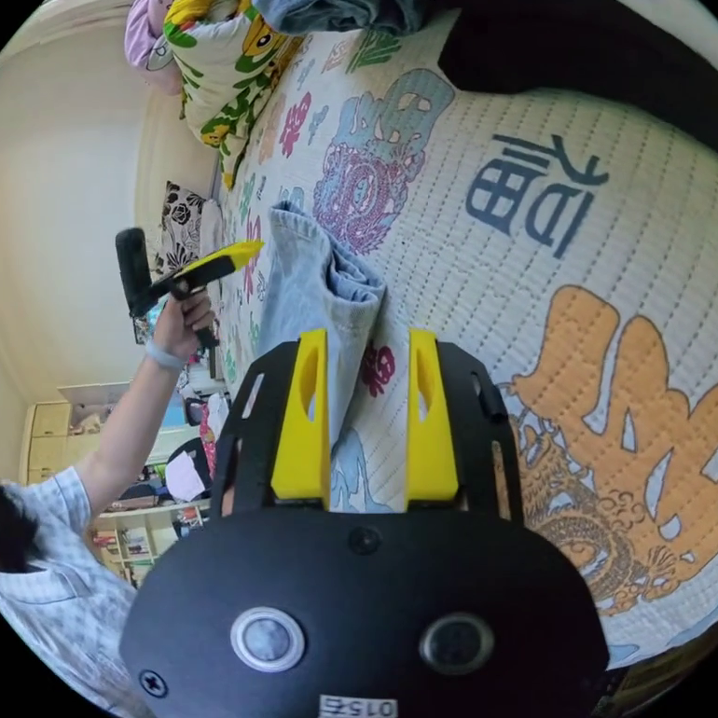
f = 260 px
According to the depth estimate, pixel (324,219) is 26.4 centimeters from the camera.
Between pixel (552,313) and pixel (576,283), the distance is 1.8 centimeters.
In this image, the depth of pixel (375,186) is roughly 19.3 centimeters.
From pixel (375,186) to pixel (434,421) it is 20.2 centimeters.
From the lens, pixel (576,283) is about 9.1 centimeters away.
